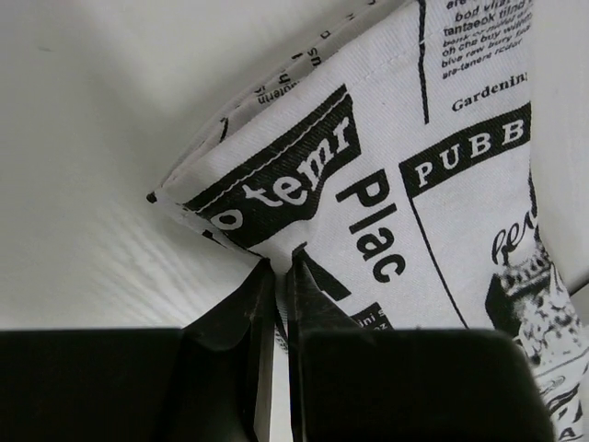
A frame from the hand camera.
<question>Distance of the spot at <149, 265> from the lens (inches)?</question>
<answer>about 5.3 inches</answer>
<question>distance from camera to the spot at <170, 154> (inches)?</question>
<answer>about 4.6 inches</answer>
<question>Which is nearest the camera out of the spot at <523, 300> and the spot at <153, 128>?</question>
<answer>the spot at <153, 128></answer>
